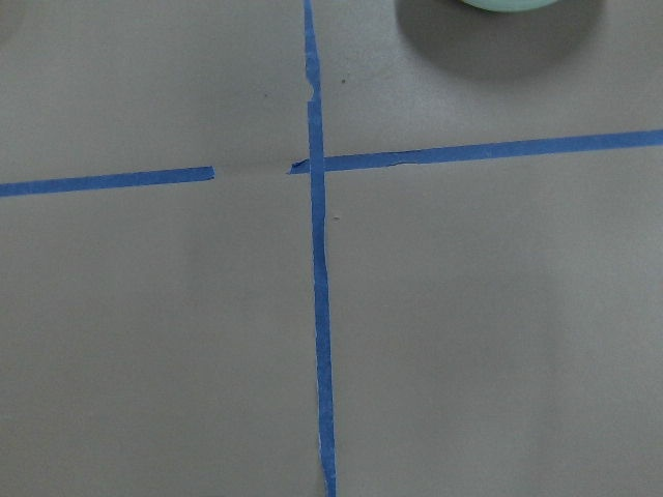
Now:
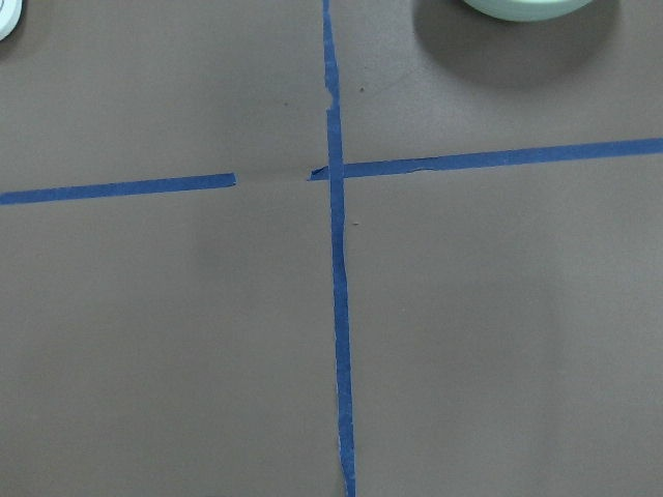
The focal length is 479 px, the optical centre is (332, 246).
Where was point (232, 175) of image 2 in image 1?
[210, 168]
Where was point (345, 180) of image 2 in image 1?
[326, 174]
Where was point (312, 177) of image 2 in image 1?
[292, 170]
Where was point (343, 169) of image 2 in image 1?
[324, 162]
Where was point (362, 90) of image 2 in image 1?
[343, 82]
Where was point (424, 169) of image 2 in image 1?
[406, 162]
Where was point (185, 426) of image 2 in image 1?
[163, 425]
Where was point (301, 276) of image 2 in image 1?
[281, 272]
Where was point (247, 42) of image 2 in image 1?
[226, 33]
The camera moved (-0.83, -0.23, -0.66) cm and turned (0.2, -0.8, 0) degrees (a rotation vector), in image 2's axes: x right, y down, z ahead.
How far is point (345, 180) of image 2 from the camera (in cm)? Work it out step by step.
Match in image 1: (326, 174)
Lens distortion: small
Corrected for the turn = (326, 174) rotated by (-0.2, 0.8, 0) degrees = (333, 176)
Parallax in x = 333 - 345 = -12 px
Pixels from centre = 333 - 332 = 1 px
Depth = (focal length * move right - pixels from centre * move ahead) / parallax = (479 * (-0.83) - 1 * (-0.66)) / (-12) = (-397.57 - (-0.66)) / (-12) = -396.91 / (-12) = 33.1 cm
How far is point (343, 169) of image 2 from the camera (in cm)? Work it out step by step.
Match in image 1: (324, 162)
Lens distortion: small
Corrected for the turn = (324, 162) rotated by (-0.2, 0.8, 0) degrees = (331, 164)
Parallax in x = 331 - 343 = -12 px
Pixels from centre = 331 - 332 = -1 px
Depth = (focal length * move right - pixels from centre * move ahead) / parallax = (479 * (-0.83) - (-1) * (-0.66)) / (-12) = (-397.57 - 0.66) / (-12) = -398.23 / (-12) = 33.2 cm
